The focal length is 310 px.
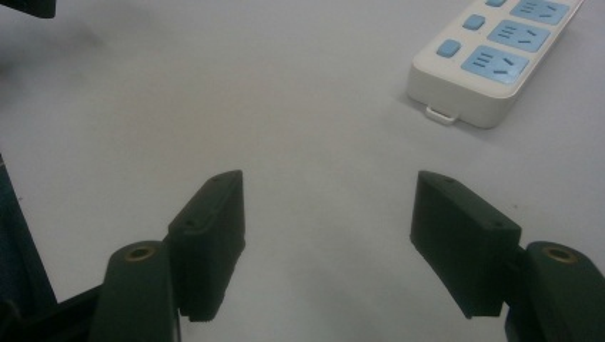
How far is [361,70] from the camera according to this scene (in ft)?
0.878

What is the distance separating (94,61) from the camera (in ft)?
1.031

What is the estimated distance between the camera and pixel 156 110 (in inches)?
10.24

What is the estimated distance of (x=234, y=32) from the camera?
1.064ft

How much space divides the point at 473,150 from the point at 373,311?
127 millimetres

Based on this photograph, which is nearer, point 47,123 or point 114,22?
point 47,123

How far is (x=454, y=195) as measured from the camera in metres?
0.081

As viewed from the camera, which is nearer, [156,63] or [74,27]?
[156,63]

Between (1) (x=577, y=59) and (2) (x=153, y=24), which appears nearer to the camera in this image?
(1) (x=577, y=59)

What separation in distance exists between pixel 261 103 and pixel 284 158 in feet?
0.209

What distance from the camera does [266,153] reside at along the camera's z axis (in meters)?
0.222

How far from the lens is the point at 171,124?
0.248 metres

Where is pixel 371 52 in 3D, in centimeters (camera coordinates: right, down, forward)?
(6.4, -10.8, 28.2)

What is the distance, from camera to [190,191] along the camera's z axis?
0.206 metres

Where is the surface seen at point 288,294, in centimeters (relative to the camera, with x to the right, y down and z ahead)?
(-0.7, 6.5, 16.2)

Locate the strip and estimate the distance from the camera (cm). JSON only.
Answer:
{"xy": [492, 57], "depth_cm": 21.5}

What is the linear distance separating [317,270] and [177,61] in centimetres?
24.4

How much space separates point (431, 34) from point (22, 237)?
0.359 metres
